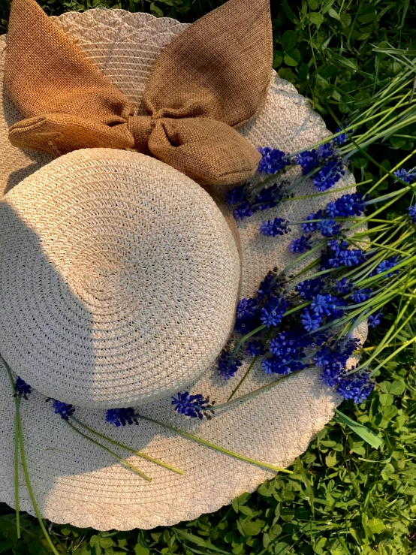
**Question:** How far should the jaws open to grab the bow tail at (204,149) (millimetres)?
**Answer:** 47 millimeters

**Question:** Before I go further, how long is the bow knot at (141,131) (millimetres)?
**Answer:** 29 millimeters

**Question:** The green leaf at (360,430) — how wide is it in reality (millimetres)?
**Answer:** 10 millimeters

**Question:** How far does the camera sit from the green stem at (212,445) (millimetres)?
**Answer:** 524 millimeters

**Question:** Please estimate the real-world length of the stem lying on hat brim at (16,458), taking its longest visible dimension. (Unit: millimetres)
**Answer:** 145 millimeters

